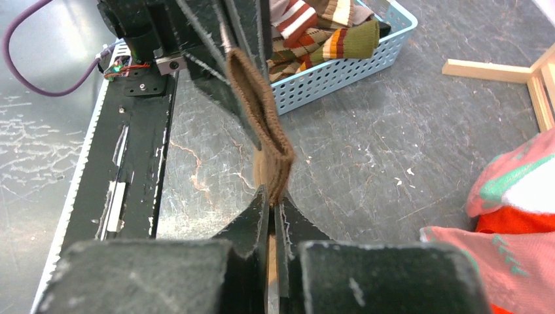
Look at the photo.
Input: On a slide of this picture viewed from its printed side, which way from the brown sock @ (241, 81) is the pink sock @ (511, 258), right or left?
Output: Right
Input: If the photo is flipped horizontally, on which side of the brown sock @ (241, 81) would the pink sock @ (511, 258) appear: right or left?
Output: Left
